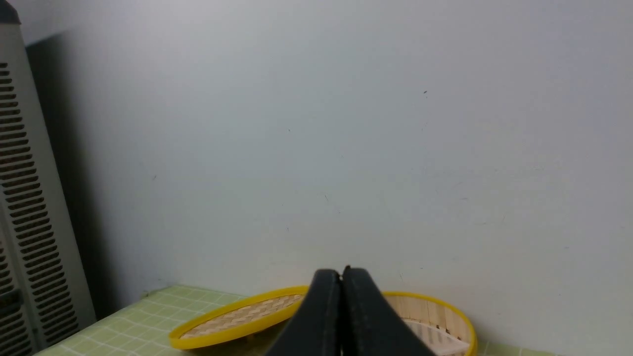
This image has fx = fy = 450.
### Estimate how far the point at 141,222 lies from the basket near 440,316 in the physical scene. Answer in centimeters. Number only.
80

### Checking: how far is the basket near 440,316 from my camera right now, in centimeters? Number only.
72

### What's the camera depth reading for the point at 572,219, in centimeters? Number only.
60

